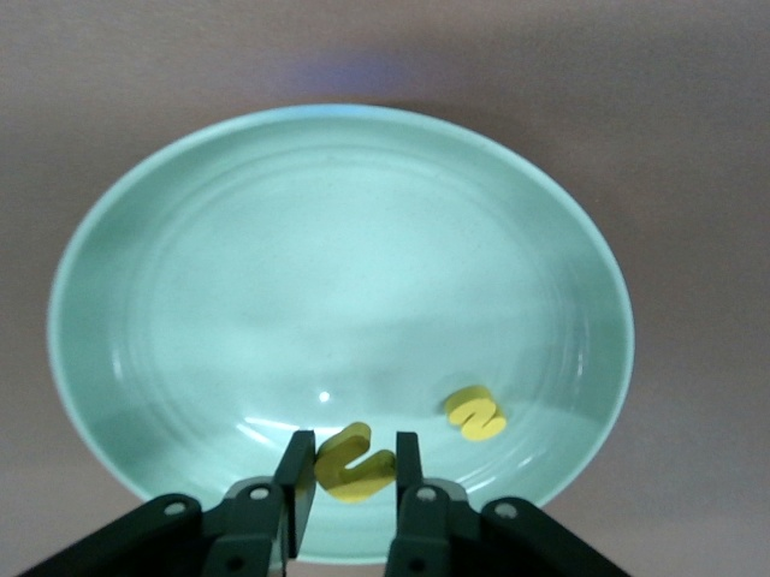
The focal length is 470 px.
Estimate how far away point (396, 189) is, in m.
0.15
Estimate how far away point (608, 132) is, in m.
0.15
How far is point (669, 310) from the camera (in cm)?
18.0
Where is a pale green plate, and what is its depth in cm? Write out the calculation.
Location: (321, 267)
Opposite edges: (51, 304), (629, 306)
Apparent size = sqrt((629 - 51)^2 + (306 - 304)^2) = 578 px
True size ≈ 18.2 cm
Distance from the camera = focal length * true size / apparent size = 470 * 18.2 / 578 = 14.8 cm
